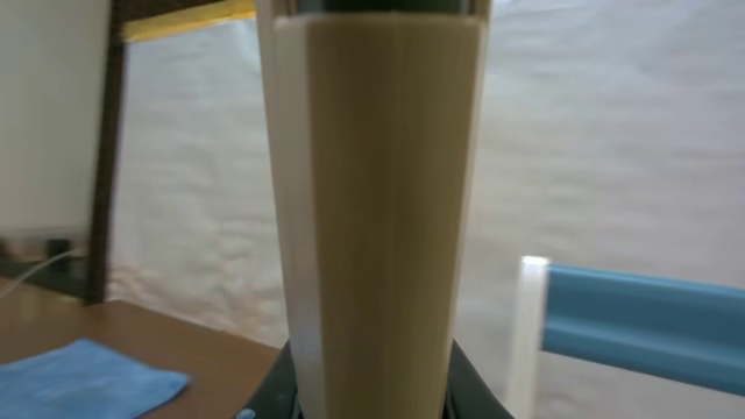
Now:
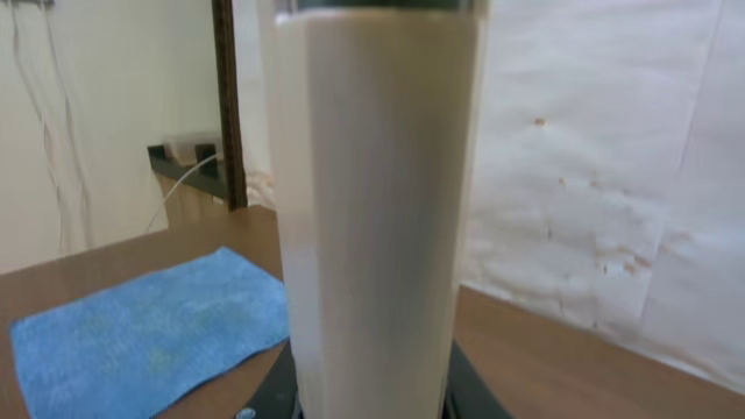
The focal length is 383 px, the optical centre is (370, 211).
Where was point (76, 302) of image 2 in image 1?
out of view
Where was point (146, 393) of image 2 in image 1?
out of view
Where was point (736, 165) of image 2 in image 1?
[463, 258]
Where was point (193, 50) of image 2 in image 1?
[60, 146]
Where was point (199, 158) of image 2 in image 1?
[52, 254]
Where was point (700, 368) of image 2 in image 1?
hidden
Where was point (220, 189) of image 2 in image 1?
[74, 285]
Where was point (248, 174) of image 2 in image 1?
[113, 269]
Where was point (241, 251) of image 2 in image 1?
[102, 342]
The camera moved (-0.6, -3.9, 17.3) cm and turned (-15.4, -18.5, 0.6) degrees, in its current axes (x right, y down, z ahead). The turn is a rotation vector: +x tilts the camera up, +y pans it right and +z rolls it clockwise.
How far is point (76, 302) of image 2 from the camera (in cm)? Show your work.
Match in image 1: out of view, so can't triangulate
Estimated depth ≈ 55.4 cm
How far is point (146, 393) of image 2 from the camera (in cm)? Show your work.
Match in image 1: out of view, so can't triangulate
Estimated depth ≈ 39.0 cm
